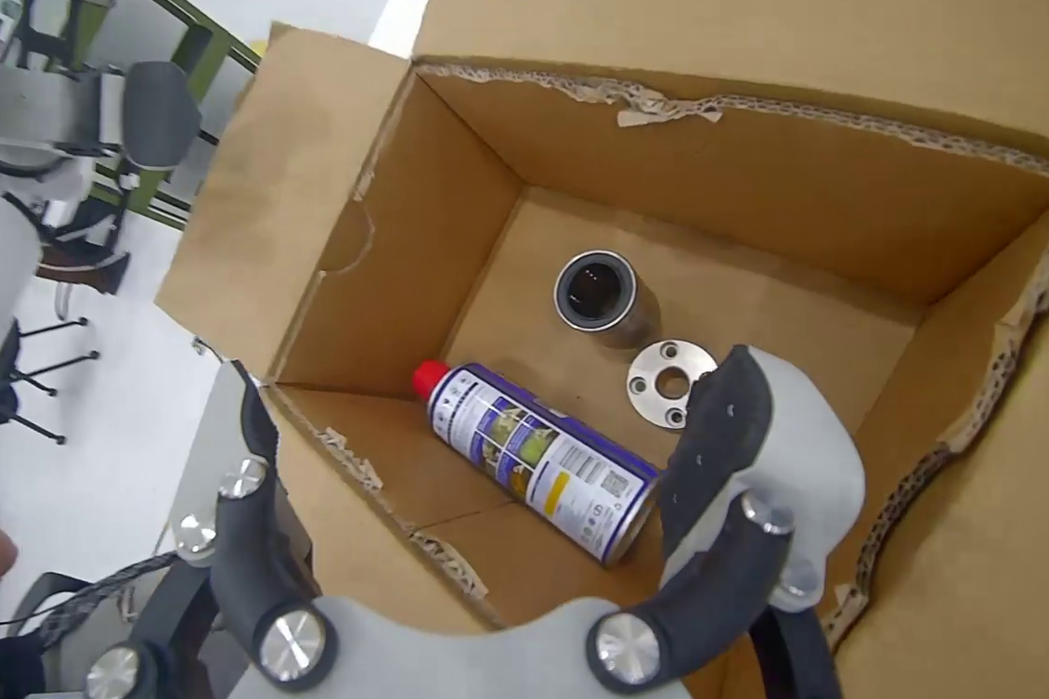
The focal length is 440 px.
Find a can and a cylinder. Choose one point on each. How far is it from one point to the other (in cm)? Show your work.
Can: at (543, 463), depth ≈ 26.8 cm
Cylinder: at (597, 302), depth ≈ 27.3 cm
Gap in the image plane ≈ 10.4 cm
Depth gap = 27.3 − 26.8 = 0.5 cm
Distance = √(gap in the image plane² + depth gap²) = √(10.4² + 0.5²) = 10.4 cm
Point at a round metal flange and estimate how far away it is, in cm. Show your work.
Position in the image: (670, 380)
Edge pixels: (643, 419), (685, 341)
Apparent size = √((685 − 643)² + (419 − 341)²) = 89 px
Real size ≈ 5.6 cm
Depth = focal length × real size / apparent size = 440 × 5.6 / 89 = 27.7 cm
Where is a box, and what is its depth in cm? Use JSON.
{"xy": [739, 174], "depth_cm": 20.4}
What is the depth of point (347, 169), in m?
0.277
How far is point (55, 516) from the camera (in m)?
2.184
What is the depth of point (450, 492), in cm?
26.4
